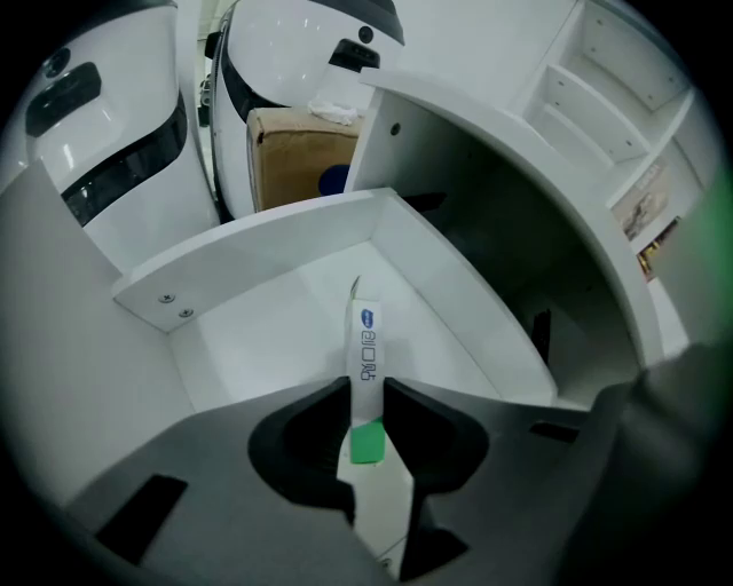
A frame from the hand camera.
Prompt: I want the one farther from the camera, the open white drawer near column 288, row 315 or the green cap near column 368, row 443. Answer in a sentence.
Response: The open white drawer is the more distant one.

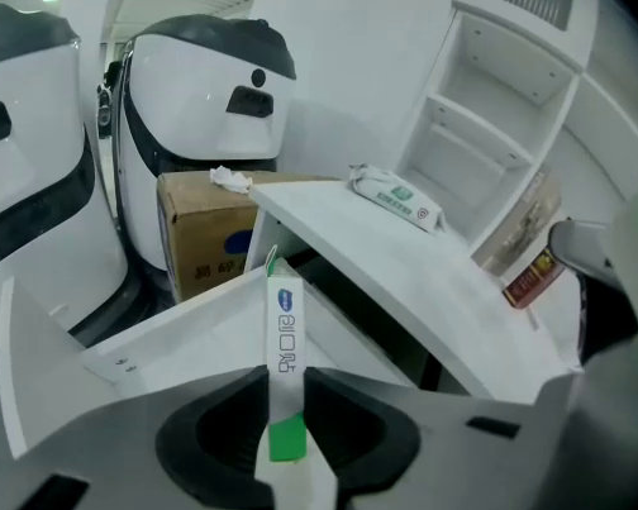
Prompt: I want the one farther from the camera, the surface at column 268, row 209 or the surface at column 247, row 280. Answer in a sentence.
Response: The surface at column 247, row 280 is the more distant one.

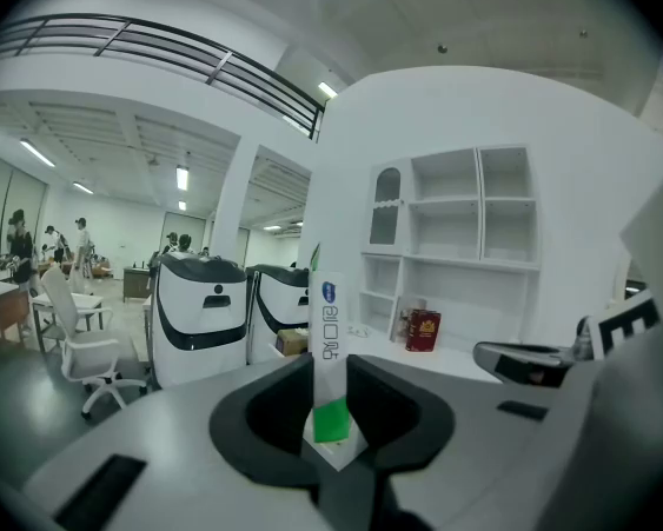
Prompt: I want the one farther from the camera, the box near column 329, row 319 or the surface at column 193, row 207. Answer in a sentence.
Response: The surface at column 193, row 207 is the more distant one.

